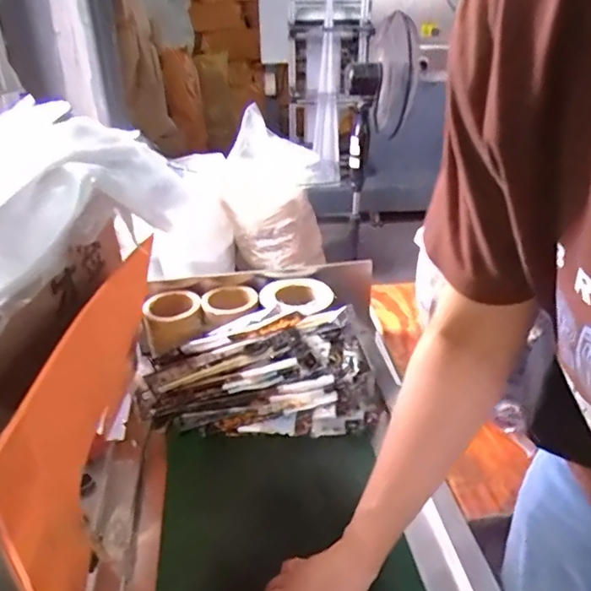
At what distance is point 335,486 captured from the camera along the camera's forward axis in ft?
2.520

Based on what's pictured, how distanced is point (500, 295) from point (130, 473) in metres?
0.592

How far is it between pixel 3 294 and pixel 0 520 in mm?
187

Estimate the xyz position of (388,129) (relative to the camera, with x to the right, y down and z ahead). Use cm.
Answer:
(34.4, -61.2, 189.0)

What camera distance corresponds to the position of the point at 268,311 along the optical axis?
0.826 m

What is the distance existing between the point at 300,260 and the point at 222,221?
385 mm

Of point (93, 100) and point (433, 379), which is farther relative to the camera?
point (93, 100)

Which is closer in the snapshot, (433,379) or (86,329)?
(433,379)

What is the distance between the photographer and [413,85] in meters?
1.817

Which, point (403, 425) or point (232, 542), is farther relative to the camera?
point (232, 542)

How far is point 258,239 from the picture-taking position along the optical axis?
219.0 centimetres

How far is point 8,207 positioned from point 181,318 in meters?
0.410

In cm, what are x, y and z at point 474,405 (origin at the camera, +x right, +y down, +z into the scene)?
(15.2, 9.3, 43.3)

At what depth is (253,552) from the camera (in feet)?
2.418

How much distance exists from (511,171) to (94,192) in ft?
1.313

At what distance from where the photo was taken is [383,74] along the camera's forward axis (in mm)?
1815

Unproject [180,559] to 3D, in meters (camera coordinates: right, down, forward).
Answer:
(-0.160, 0.366, 0.711)

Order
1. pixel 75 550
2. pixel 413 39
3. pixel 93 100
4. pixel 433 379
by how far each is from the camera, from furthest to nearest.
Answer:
pixel 93 100 → pixel 413 39 → pixel 75 550 → pixel 433 379

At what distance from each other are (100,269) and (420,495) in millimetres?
527

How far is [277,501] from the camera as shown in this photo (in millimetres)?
756

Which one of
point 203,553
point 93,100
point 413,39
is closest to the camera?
point 203,553

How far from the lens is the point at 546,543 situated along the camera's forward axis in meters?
0.503

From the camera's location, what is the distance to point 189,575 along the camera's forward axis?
2.328 feet
